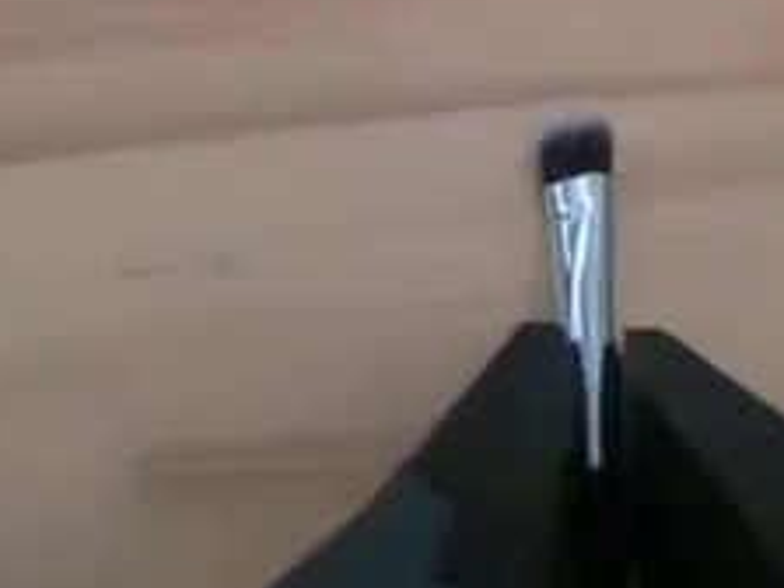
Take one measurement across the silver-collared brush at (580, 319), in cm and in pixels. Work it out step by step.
Real span ≈ 3.2 cm
Edge pixels: (574, 120), (585, 456)
Span in pixels = √((585 - 574)² + (456 - 120)²) = 336 px
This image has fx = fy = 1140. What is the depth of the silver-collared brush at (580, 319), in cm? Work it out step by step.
Depth = focal length · real span / span in pixels = 1140 · 3.2 / 336 = 10.9 cm
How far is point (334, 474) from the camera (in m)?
0.094
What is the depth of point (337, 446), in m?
0.095
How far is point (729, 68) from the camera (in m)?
0.117
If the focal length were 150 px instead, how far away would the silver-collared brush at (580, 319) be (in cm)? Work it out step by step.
Depth = focal length · real span / span in pixels = 150 · 3.2 / 336 = 1.4 cm
